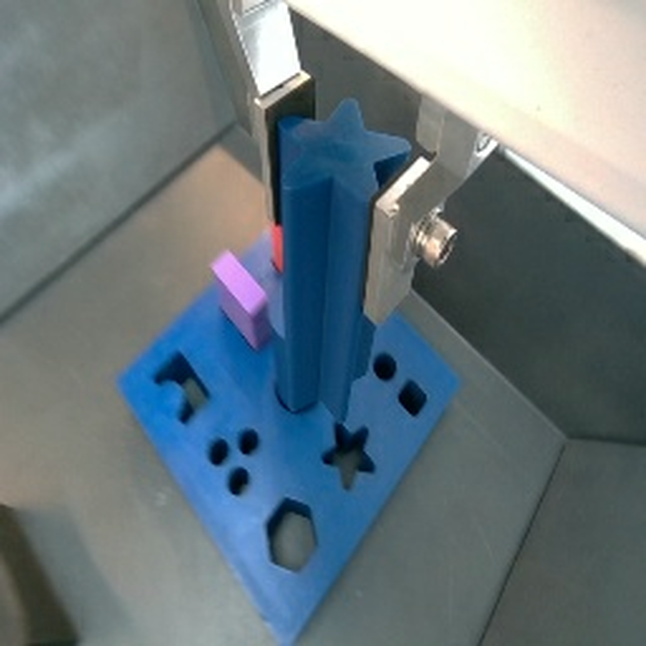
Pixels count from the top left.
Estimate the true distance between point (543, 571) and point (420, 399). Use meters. roughly 0.15 m
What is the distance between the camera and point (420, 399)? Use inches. Its depth is about 15 in.
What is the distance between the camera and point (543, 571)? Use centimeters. It's roughly 33 cm from the lens.
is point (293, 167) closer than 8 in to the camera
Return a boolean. true
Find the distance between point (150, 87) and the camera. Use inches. About 20 in from the camera.
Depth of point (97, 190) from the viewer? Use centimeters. That's 47 cm.
